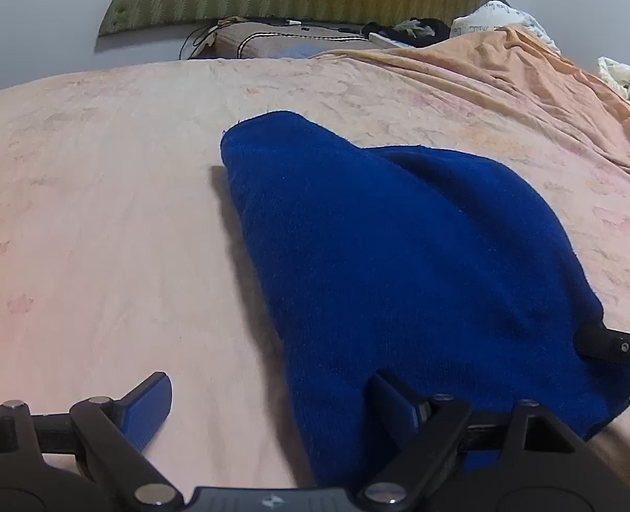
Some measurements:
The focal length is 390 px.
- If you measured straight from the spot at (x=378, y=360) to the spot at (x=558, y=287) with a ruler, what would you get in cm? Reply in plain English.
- From the spot at (x=378, y=360) to the spot at (x=558, y=287) it is 12.4 cm.
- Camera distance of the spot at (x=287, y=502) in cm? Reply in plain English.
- The spot at (x=287, y=502) is at a depth of 5.6 cm.
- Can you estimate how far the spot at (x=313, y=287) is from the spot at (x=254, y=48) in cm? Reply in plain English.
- A string stretched from the spot at (x=254, y=48) to the spot at (x=313, y=287) would measure 96.1 cm.
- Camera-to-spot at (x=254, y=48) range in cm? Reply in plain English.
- The spot at (x=254, y=48) sits 93.7 cm from the camera.
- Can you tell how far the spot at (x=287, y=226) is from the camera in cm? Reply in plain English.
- Measured from the camera, the spot at (x=287, y=226) is 20.5 cm away.
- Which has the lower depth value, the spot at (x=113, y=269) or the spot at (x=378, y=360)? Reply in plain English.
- The nearer to the camera, of the spot at (x=113, y=269) and the spot at (x=378, y=360), is the spot at (x=378, y=360).
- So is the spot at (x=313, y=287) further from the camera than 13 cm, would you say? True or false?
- true
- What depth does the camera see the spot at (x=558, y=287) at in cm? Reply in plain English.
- The range from the camera to the spot at (x=558, y=287) is 19.2 cm.
